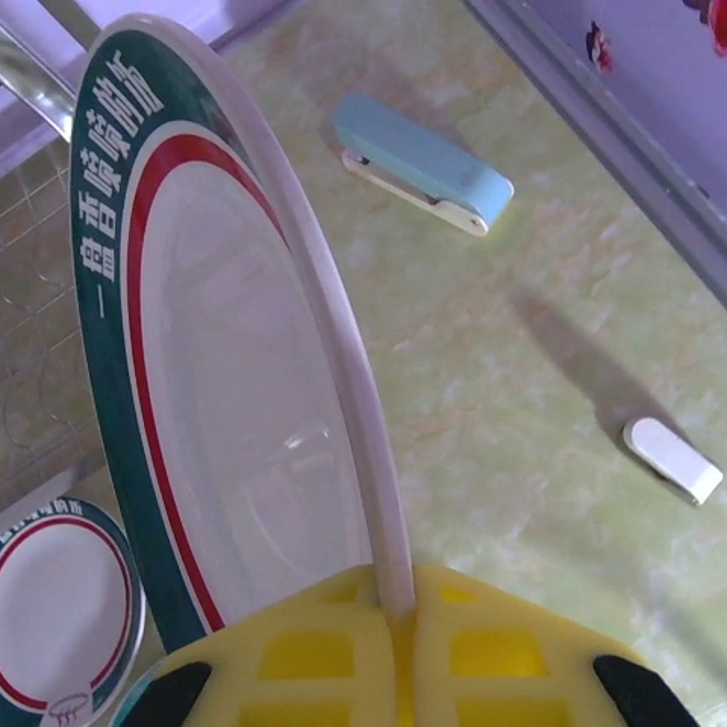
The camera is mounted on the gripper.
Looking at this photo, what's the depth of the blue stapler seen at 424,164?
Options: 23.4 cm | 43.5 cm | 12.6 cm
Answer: 43.5 cm
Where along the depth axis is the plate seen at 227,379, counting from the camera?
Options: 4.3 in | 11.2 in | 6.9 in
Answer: 6.9 in
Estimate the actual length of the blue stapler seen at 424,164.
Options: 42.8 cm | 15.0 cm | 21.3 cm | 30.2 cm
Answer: 15.0 cm
